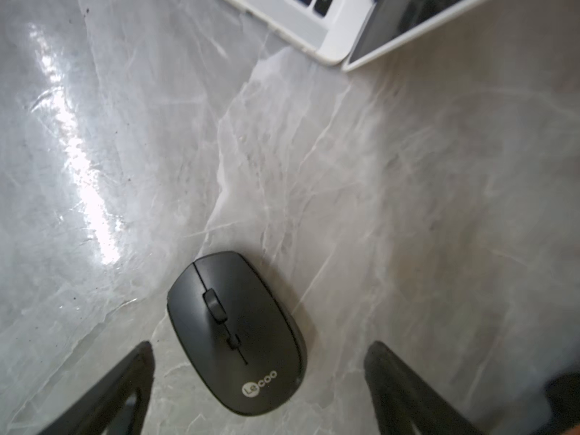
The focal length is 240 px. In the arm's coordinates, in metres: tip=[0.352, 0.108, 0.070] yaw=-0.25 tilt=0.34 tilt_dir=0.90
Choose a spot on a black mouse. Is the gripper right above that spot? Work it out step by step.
Black mouse: pixel (237, 331)
Going straight down, the gripper lands at: (250, 305)
Gap right in the image ≈ -0.007 m
Gap up in the image ≈ -0.013 m
Image right, in the arm's axes = (cos(yaw), sin(yaw)) = (cos(-0.25), sin(-0.25)) = (0.969, -0.247)
Image up, in the arm's axes = (-sin(yaw), cos(yaw)) = (0.247, 0.969)
Move = gap right × image right + gap up × image up = -0.007 × (0.969, -0.247) + (-0.013) × (0.247, 0.969) = (-0.010, -0.011) m
Goal = tip + move = (0.352, 0.108) + (-0.010, -0.011) = (0.342, 0.097) m
Length of the move = √((-0.010)² + (-0.011)²) = 0.015 m
Lined up (within 0.02 m)? 0.015 < 0.02, so yes
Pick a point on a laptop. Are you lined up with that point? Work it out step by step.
Laptop: pixel (348, 32)
Going straight down, the gripper lands at: (250, 305)
Gap right in the image ≈ 0.051 m
Gap up in the image ≈ 0.133 m
Image right, in the arm's axes = (cos(yaw), sin(yaw)) = (cos(-0.25), sin(-0.25)) = (0.969, -0.247)
Image up, in the arm's axes = (-sin(yaw), cos(yaw)) = (0.247, 0.969)
Move = gap right × image right + gap up × image up = 0.051 × (0.969, -0.247) + 0.133 × (0.247, 0.969) = (0.082, 0.116) m
Goal = tip + move = (0.352, 0.108) + (0.082, 0.116) = (0.434, 0.224) m
Length of the move = √(0.082² + 0.116²) = 0.142 m
Lined up (within 0.02 m)? 0.142 ≥ 0.02, so no
